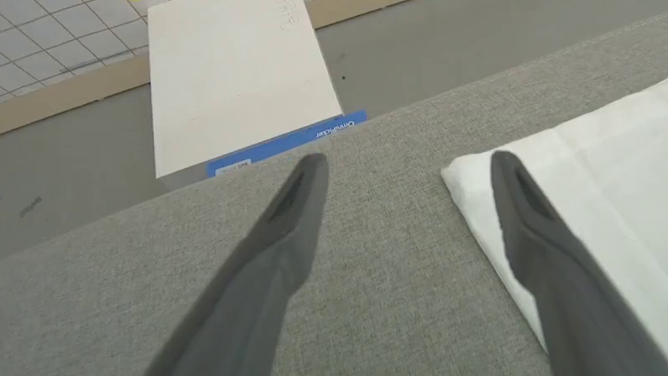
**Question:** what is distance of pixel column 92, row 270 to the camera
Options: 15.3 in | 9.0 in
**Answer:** 9.0 in

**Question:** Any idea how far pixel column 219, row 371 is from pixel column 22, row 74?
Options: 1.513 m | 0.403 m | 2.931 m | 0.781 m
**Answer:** 0.781 m

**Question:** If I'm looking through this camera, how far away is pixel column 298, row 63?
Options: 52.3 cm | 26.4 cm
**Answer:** 52.3 cm

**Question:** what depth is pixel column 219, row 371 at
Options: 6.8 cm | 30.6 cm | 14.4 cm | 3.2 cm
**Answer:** 6.8 cm

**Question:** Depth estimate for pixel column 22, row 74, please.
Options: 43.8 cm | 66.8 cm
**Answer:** 66.8 cm

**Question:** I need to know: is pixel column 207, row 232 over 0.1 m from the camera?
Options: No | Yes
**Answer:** Yes

